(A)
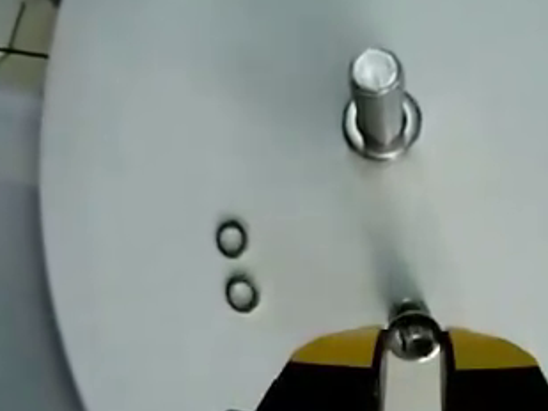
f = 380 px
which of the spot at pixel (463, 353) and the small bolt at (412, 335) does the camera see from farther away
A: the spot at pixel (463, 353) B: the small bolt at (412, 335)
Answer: B
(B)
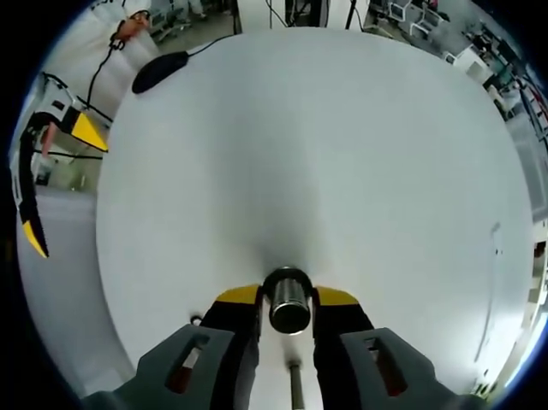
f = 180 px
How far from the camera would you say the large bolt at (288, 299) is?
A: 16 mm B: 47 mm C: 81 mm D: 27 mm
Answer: C
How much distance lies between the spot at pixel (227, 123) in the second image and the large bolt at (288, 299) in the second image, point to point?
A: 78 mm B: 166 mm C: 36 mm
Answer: B
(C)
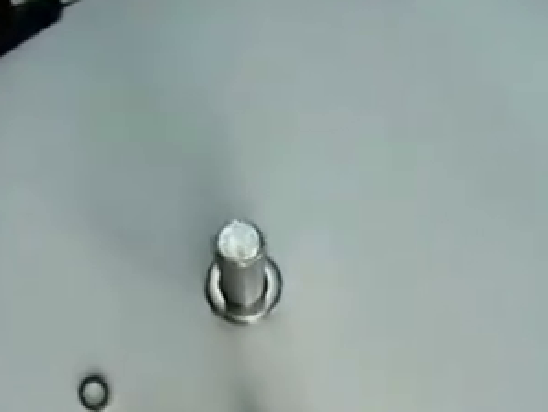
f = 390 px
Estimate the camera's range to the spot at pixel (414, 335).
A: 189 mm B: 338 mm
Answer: A
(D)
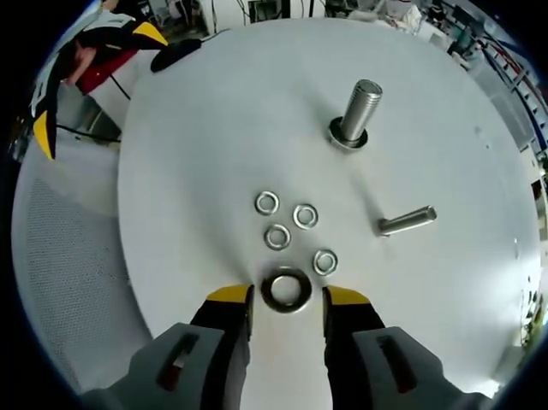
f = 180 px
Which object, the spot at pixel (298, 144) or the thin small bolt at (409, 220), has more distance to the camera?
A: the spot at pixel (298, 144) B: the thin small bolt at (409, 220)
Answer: A
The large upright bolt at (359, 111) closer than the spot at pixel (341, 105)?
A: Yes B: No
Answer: A
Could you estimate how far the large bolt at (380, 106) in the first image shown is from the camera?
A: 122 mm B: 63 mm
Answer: A
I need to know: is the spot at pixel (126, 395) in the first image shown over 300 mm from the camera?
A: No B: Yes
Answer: A
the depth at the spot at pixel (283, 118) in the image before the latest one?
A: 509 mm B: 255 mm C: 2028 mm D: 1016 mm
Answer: B
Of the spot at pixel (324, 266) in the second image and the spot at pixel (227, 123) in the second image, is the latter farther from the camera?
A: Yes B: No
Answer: A
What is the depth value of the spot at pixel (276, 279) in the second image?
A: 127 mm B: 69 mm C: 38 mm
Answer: A
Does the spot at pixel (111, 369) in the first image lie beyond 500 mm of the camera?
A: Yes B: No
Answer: B
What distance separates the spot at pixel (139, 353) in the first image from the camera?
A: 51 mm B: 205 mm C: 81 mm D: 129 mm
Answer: B
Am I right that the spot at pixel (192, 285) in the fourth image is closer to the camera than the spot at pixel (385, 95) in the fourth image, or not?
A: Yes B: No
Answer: A
